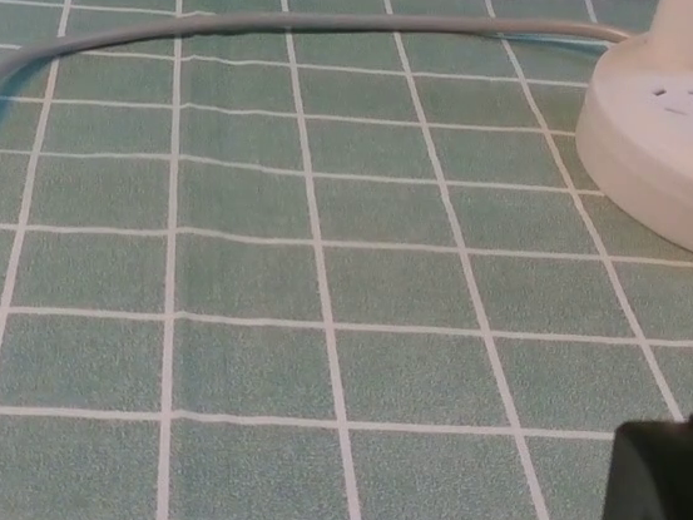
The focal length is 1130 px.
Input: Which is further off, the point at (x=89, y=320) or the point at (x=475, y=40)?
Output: The point at (x=475, y=40)
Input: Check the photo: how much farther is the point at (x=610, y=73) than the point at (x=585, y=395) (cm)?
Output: 10.0 centimetres
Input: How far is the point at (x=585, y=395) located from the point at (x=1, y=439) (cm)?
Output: 16.0 centimetres
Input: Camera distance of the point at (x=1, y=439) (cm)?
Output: 28.3 centimetres
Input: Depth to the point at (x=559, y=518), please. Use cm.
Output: 28.9 centimetres
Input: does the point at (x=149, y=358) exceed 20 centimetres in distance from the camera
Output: Yes
